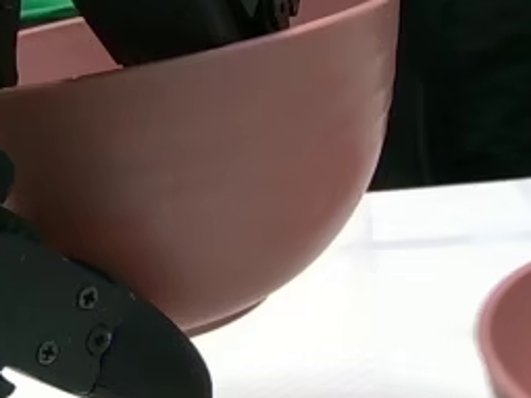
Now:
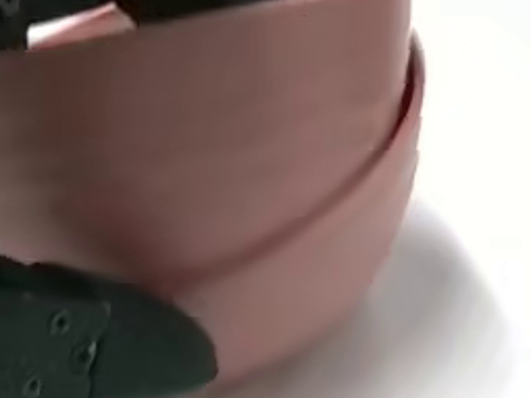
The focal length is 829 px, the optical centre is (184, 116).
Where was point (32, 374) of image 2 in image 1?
on the gripper
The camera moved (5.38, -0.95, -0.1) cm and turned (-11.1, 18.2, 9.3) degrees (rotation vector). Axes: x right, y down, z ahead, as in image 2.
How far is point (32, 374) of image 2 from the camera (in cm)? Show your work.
In image 1: it moves with the camera, so can't triangulate
Depth by eye ≈ 10.5 cm
